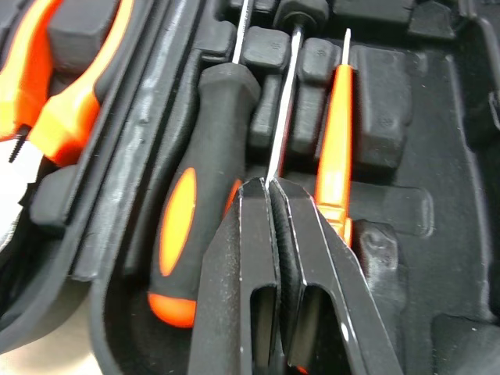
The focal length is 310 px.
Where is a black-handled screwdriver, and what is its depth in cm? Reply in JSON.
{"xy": [198, 195], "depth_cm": 9.6}
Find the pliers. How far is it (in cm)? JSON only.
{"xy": [47, 70], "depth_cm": 13.1}
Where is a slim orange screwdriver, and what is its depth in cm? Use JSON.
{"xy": [332, 148], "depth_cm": 11.0}
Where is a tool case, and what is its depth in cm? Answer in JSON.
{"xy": [437, 155], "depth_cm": 13.1}
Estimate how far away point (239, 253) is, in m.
0.062
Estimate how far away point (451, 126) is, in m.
0.136
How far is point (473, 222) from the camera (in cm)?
11.9
